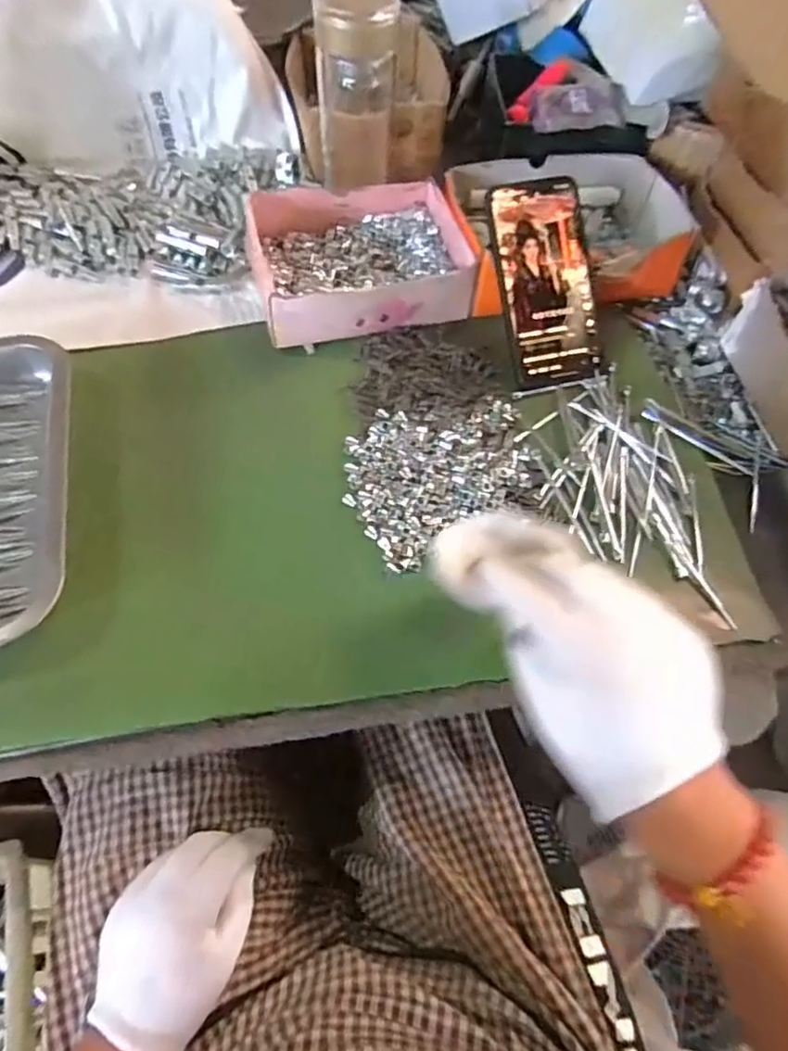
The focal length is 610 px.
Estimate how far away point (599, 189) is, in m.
0.522
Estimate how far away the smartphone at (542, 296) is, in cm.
48.9
